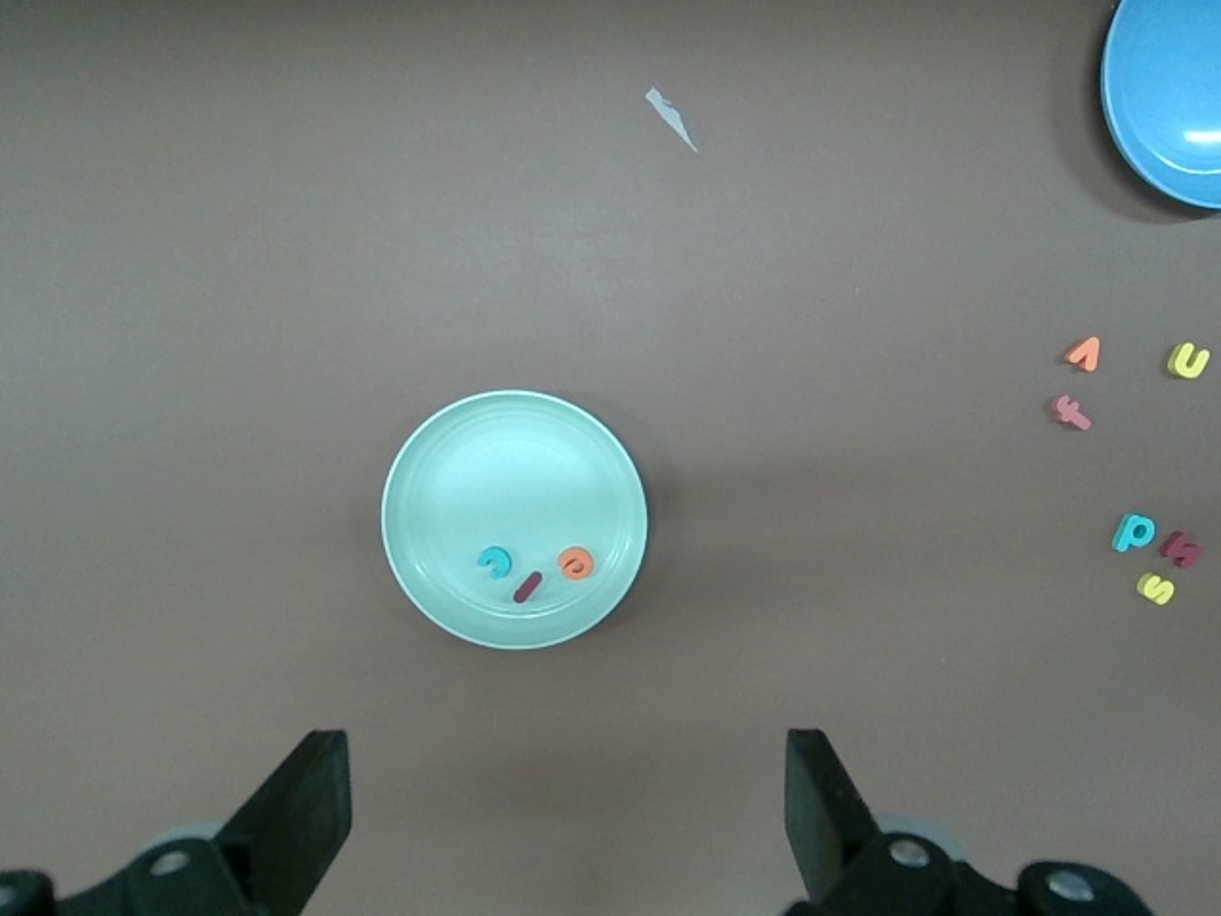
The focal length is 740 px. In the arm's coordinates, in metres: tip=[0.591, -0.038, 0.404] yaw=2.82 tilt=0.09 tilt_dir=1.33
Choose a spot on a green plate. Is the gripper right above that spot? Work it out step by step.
Green plate: at (460, 468)
Spot straight below the gripper: (598, 453)
Error right in the picture: about -0.105 m
Error up in the picture: about -0.010 m
Picture right, in the arm's axes = (cos(yaw), sin(yaw)) = (cos(2.82), sin(2.82)) = (-0.949, 0.316)
Picture up, in the arm's axes = (-sin(yaw), cos(yaw)) = (-0.316, -0.949)
Move = error right * picture right + error up * picture up = -0.105 * (-0.949, 0.316) + (-0.010) * (-0.316, -0.949) = (0.103, -0.024) m
Target = tip + move = (0.591, -0.038) + (0.103, -0.024) = (0.694, -0.062) m
Distance to move = sqrt(0.103^2 + (-0.024)^2) = 0.106 m
Lined up (within 0.02 m)? 0.106 >= 0.02, so no
